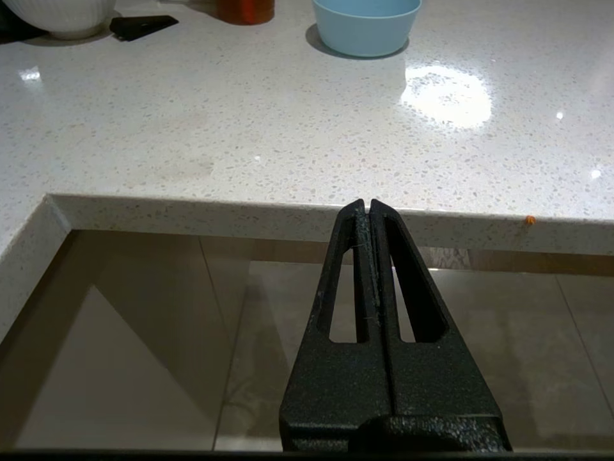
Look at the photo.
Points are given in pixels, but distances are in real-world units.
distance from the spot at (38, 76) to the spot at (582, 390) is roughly 129cm
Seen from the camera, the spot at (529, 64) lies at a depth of 43cm.
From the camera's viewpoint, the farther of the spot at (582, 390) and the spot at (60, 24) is the spot at (582, 390).
